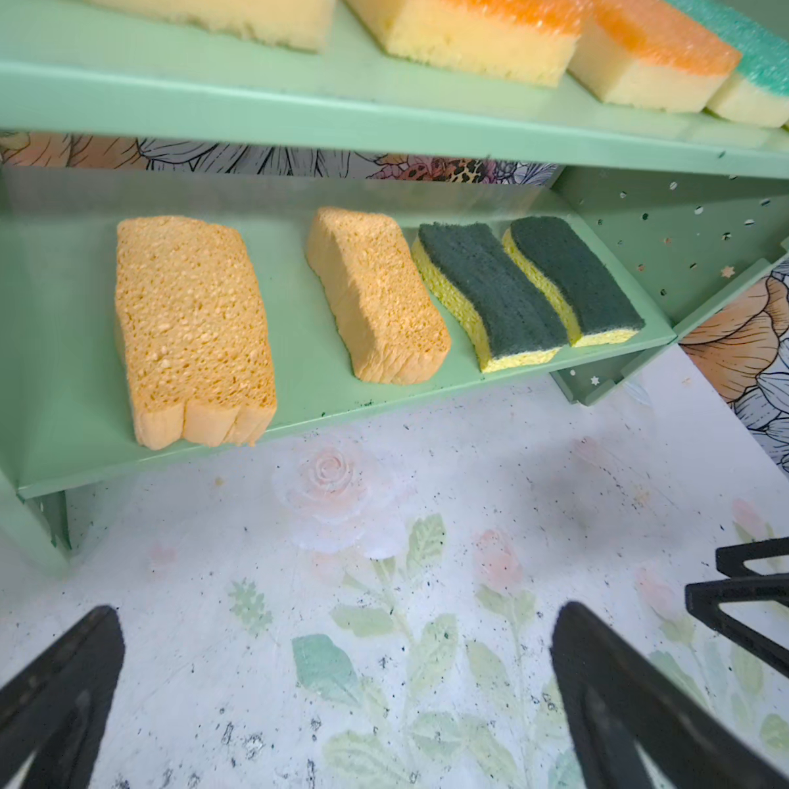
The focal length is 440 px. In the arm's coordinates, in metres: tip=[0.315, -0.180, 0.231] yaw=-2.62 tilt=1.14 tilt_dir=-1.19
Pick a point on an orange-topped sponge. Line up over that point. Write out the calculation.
Orange-topped sponge: pixel (652, 61)
Spot straight below the gripper: (229, 708)
Gap right in the picture ≈ 0.092 m
Gap up in the picture ≈ 0.157 m
Picture right, in the arm's axes = (cos(yaw), sin(yaw)) = (cos(-2.62), sin(-2.62)) = (-0.867, -0.498)
Picture up, in the arm's axes = (-sin(yaw), cos(yaw)) = (0.498, -0.867)
Move = gap right × picture right + gap up × picture up = 0.092 × (-0.867, -0.498) + 0.157 × (0.498, -0.867) = (-0.002, -0.182) m
New position = tip + move = (0.315, -0.180) + (-0.002, -0.182) = (0.313, -0.362) m
Distance to move = √((-0.002)² + (-0.182)²) = 0.182 m
Already lined up (within 0.02 m)? 0.182 ≥ 0.02, so no
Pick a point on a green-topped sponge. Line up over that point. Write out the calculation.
Green-topped sponge: pixel (555, 258)
Spot straight below the gripper: (229, 708)
Gap right in the picture ≈ 0.197 m
Gap up in the picture ≈ 0.261 m
Picture right, in the arm's axes = (cos(yaw), sin(yaw)) = (cos(-2.62), sin(-2.62)) = (-0.867, -0.498)
Picture up, in the arm's axes = (-sin(yaw), cos(yaw)) = (0.498, -0.867)
Move = gap right × picture right + gap up × picture up = 0.197 × (-0.867, -0.498) + 0.261 × (0.498, -0.867) = (-0.041, -0.324) m
New position = tip + move = (0.315, -0.180) + (-0.041, -0.324) = (0.274, -0.504) m
Distance to move = √((-0.041)² + (-0.324)²) = 0.327 m
Already lined up (within 0.02 m)? 0.327 ≥ 0.02, so no
